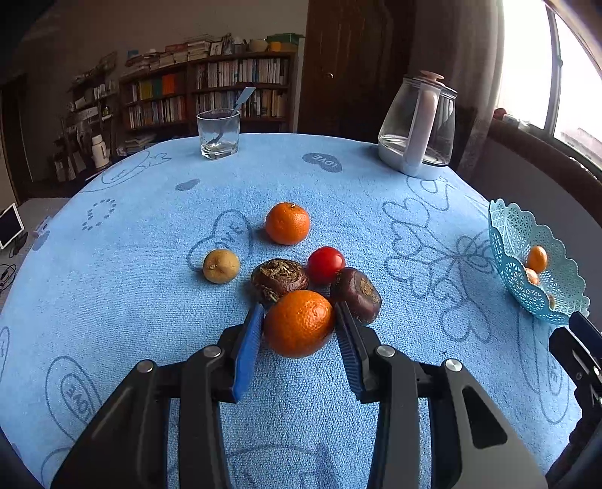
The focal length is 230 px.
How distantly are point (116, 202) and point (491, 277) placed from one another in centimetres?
47.3

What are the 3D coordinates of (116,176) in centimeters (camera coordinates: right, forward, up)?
(-30.0, 28.0, 11.8)

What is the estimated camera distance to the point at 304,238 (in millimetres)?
208

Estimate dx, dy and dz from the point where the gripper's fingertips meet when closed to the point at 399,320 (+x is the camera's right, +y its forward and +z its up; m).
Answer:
(0.077, 0.028, -0.020)

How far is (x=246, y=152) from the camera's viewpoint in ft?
1.205

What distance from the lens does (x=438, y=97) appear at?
0.892ft

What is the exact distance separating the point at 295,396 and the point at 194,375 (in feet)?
0.255

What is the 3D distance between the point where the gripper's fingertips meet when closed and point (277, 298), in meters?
0.023

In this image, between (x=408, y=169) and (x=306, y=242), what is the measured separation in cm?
27.1

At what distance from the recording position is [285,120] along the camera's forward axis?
61.70 inches

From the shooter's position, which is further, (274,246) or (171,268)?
(274,246)

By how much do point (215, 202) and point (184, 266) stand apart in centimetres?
9.2

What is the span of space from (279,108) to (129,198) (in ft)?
5.227

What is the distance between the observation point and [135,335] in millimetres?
125

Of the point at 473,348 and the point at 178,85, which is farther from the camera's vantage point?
the point at 178,85

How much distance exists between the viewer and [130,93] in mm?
1360

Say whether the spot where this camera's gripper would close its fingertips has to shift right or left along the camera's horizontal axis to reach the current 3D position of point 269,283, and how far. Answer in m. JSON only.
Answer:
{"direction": "left", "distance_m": 0.019}

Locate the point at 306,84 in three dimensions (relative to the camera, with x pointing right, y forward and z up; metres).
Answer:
(0.060, 1.491, 1.288)

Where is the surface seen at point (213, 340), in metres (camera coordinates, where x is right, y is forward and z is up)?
(-0.056, 0.135, -0.061)

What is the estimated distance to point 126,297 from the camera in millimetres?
146

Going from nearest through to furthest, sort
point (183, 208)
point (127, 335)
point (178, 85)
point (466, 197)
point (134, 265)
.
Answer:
point (127, 335)
point (134, 265)
point (183, 208)
point (466, 197)
point (178, 85)

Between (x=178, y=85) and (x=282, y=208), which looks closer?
(x=282, y=208)

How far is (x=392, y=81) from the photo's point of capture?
4.427ft

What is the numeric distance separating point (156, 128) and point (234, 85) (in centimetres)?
90.3

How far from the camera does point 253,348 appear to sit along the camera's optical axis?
0.295 feet

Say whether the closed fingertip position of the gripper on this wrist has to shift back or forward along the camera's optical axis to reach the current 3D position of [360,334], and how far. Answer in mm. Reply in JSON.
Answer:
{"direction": "back", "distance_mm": 43}

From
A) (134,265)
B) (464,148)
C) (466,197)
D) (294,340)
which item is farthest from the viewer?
(464,148)
